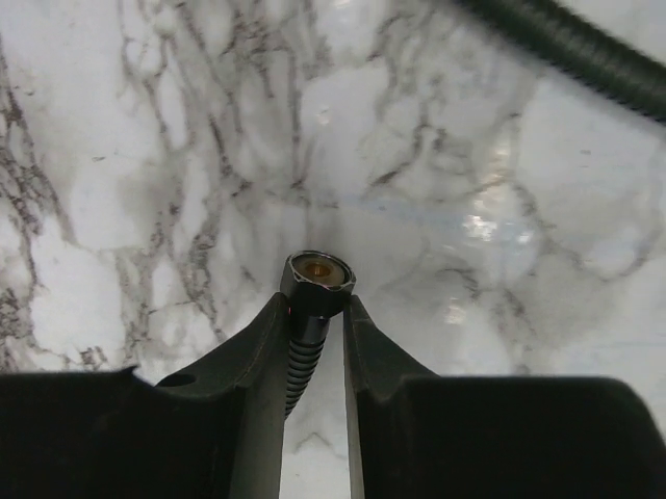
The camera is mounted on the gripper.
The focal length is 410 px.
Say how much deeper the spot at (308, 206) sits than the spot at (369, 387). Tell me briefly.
Roughly 7.3 cm farther from the camera.
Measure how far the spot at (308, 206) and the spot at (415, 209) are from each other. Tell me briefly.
roughly 3.8 cm
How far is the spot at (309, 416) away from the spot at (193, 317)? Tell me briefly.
My estimate is 6.8 cm.
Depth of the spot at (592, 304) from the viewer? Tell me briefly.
15.2 cm.
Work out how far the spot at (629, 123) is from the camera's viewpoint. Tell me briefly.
12.7 cm from the camera.
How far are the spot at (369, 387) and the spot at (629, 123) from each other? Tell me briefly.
Estimated: 12.2 cm.
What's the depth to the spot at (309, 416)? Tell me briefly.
It's about 18.3 cm away.
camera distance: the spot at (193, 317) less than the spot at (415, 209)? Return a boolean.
false
